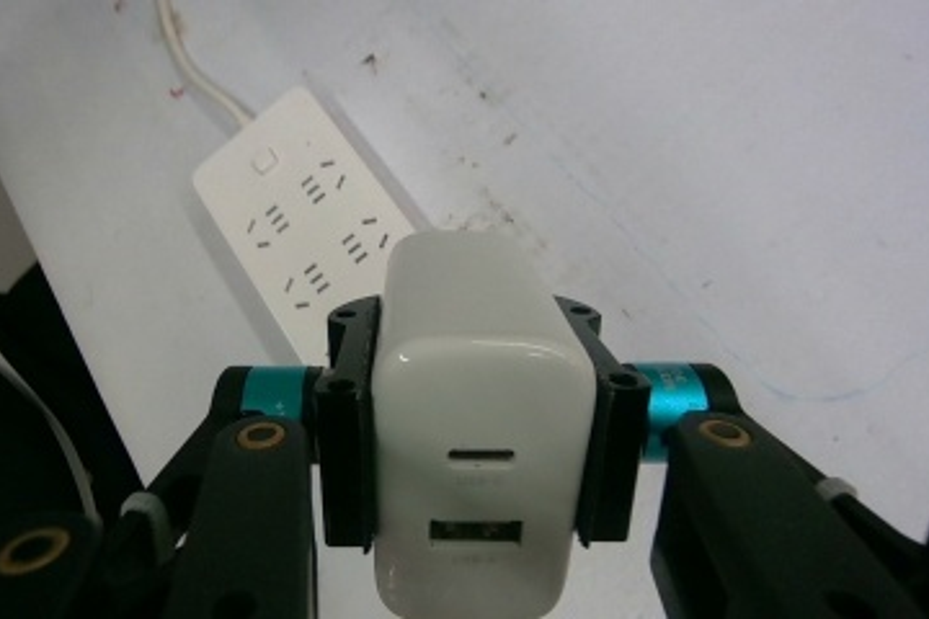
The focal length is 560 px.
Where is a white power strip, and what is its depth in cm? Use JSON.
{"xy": [310, 220], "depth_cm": 29.7}
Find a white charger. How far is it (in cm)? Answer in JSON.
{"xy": [486, 383], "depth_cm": 7.3}
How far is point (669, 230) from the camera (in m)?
0.274
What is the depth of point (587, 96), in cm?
29.8
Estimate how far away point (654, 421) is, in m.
0.083
